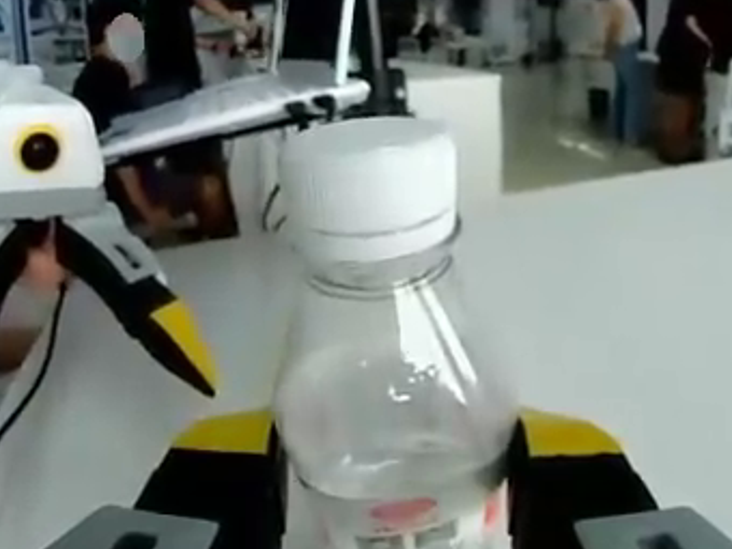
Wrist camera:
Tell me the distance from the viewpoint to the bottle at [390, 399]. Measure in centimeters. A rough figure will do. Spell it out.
Eight centimetres
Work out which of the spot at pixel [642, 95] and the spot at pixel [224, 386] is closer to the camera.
The spot at pixel [224, 386]
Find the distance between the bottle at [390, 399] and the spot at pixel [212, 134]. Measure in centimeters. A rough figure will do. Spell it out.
Thirty-two centimetres
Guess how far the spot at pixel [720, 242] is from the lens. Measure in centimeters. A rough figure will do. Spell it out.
Thirty-six centimetres
